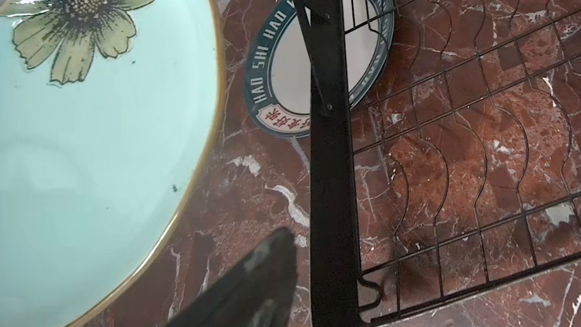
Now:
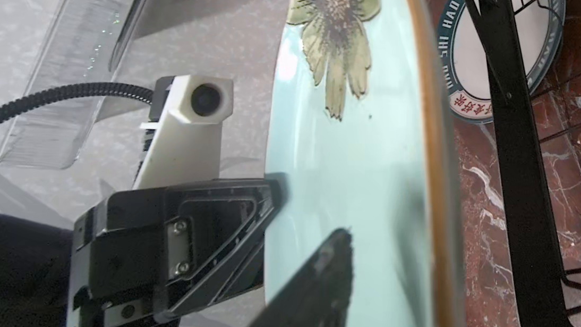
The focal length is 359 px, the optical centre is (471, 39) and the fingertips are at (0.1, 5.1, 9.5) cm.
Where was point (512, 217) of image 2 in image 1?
[318, 222]
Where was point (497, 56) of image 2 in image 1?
[323, 69]
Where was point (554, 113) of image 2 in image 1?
[370, 128]
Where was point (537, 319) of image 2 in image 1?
[327, 310]
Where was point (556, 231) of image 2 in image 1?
[359, 238]
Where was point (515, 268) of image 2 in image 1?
[313, 276]
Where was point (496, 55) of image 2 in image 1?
[321, 67]
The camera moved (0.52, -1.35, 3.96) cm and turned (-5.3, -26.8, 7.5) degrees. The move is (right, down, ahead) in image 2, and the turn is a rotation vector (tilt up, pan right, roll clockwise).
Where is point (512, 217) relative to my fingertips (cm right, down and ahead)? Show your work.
In image 1: (318, 222)
Lens distortion: small
With the camera's turn undone = (318, 222) rotated by (5.3, 26.8, -7.5) degrees = (516, 177)
Shift in y = 177 - 217 = -40 px
Pixels from centre = 177 - 39 = 138 px
Depth = (focal length * move down - pixels from centre * move ahead) / shift = (359 * (-1.35) - 138 * 3.96) / (-40) = (-484.65 - 546.48) / (-40) = -1031.13 / (-40) = 25.8 cm
Right of the camera ~ 2.9 cm
Down from the camera ~ 12.0 cm
From the fingertips = (right, down, depth) - fingertips = (2.9, 12.0, 25.8) - (0.1, 5.1, 9.5) = (2.8, 6.9, 16.3) cm
Would the fingertips close on that exact spot? no
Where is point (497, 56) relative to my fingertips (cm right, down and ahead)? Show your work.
In image 1: (323, 69)
Lens distortion: small
With the camera's turn undone = (323, 69) rotated by (5.3, 26.8, -7.5) degrees = (501, 41)
Shift in y = 41 - 56 = -15 px
Pixels from centre = 41 - 39 = 2 px
Depth = (focal length * move down - pixels from centre * move ahead) / shift = (359 * (-1.35) - 2 * 3.96) / (-15) = (-484.65 - 7.92) / (-15) = -492.57 / (-15) = 32.8 cm
Right of the camera = (x - centre x) * depth / focal length = (497 - 471) * 32.8 / 359 = 2.4 cm
Down from the camera = (y - centre y) * depth / focal length = (56 - 39) * 32.8 / 359 = 1.6 cm
From the fingertips = (right, down, depth) - fingertips = (2.4, 1.6, 32.8) - (0.1, 5.1, 9.5) = (2.3, -3.5, 23.3) cm
Would the fingertips close on that exact spot? no
